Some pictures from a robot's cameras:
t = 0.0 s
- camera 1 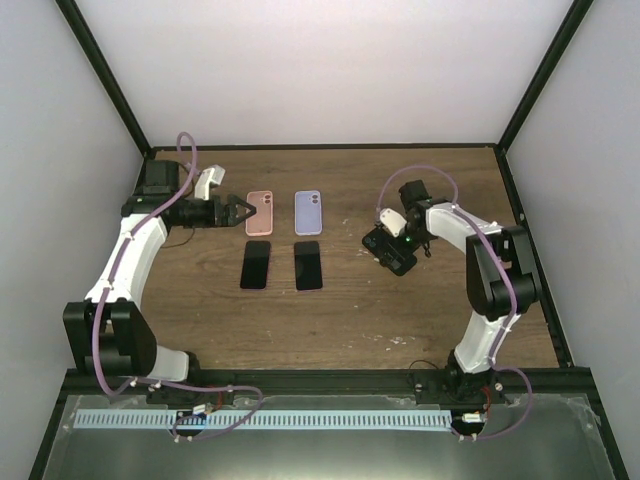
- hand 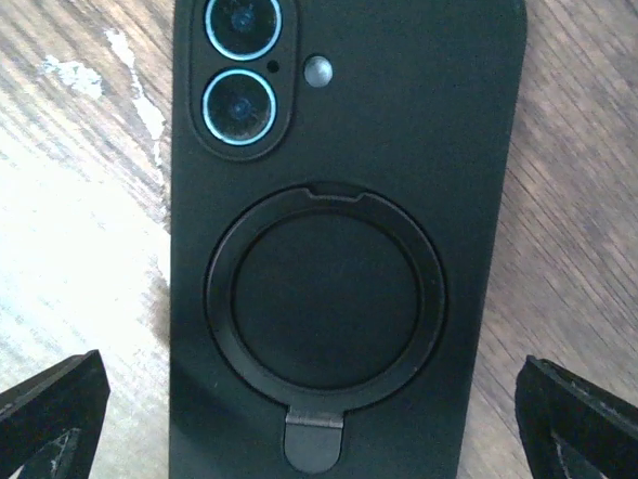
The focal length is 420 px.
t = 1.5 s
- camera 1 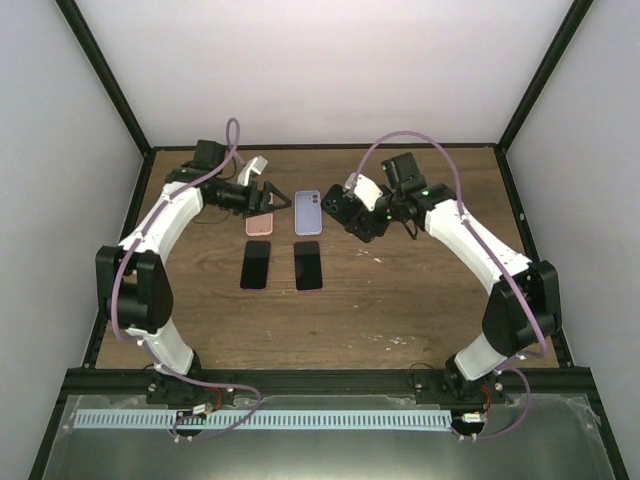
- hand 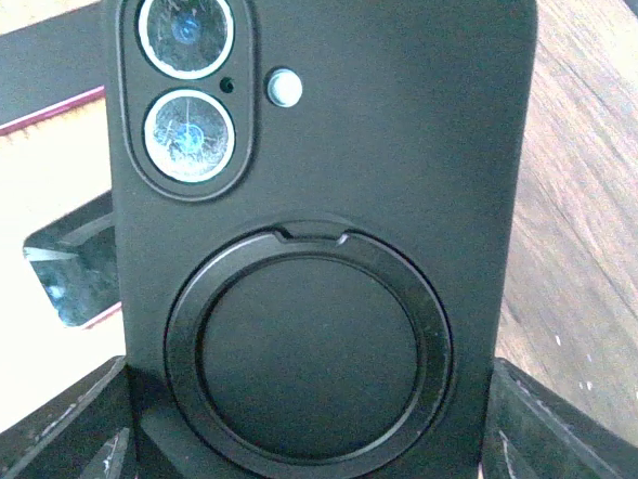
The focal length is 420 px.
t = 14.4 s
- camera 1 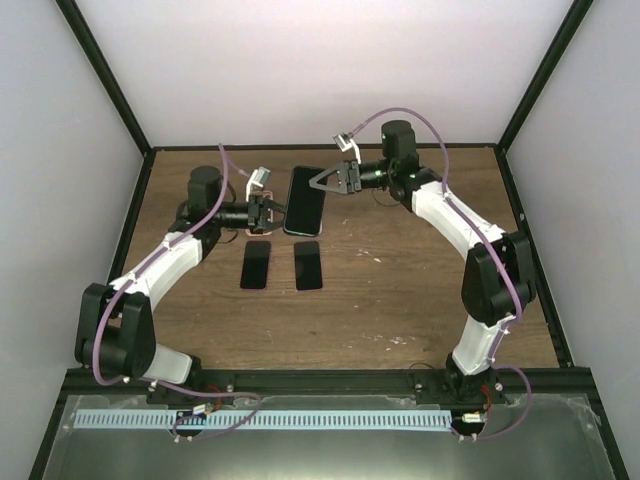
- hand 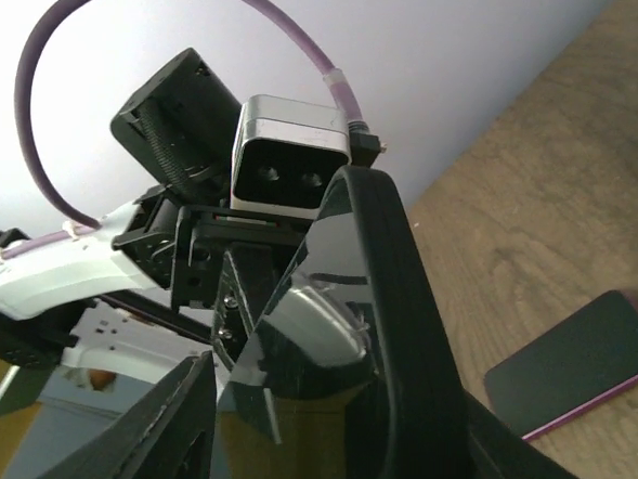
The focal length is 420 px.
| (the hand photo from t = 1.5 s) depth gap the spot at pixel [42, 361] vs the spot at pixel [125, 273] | 174 mm |
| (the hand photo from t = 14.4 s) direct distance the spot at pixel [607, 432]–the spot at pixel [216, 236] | 318 mm |
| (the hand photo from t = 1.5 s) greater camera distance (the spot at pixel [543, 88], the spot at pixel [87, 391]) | the spot at pixel [543, 88] |
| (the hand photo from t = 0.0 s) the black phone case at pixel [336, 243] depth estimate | 96 mm |
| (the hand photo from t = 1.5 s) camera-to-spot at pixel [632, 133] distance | 328 mm |
